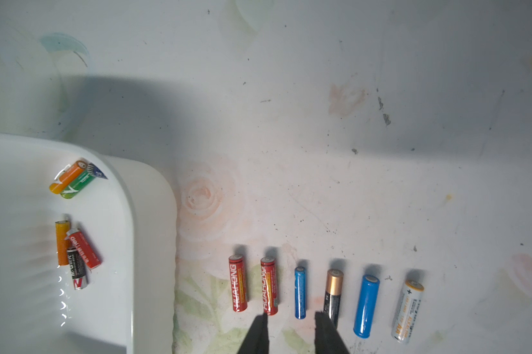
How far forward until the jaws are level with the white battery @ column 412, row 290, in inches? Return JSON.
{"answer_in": 2.5}

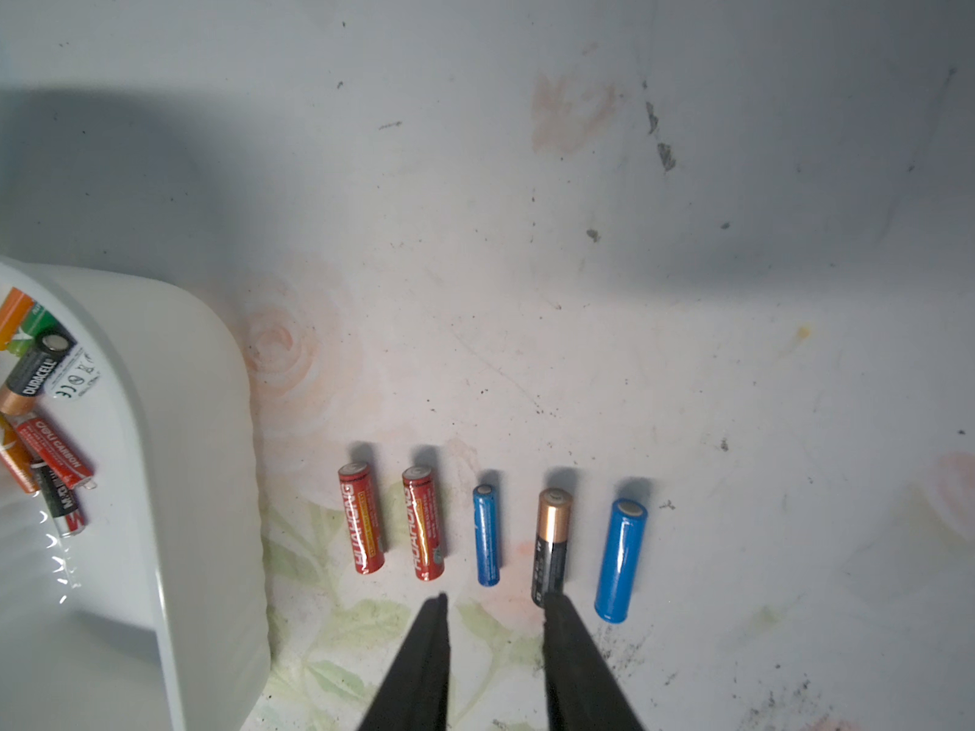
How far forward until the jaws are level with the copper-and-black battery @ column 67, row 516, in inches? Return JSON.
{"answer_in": 4.1}

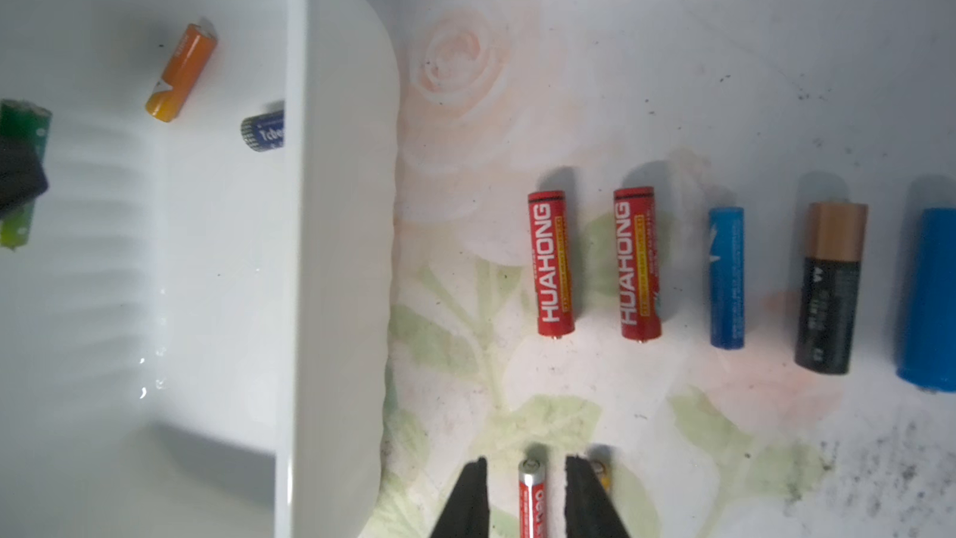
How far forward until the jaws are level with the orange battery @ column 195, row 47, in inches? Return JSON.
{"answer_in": 5.0}

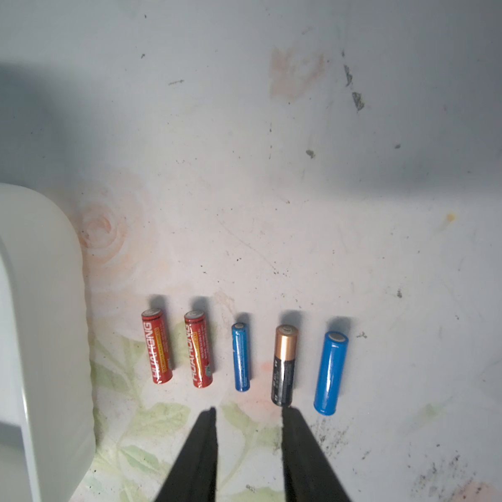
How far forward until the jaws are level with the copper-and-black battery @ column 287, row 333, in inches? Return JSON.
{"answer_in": 2.8}

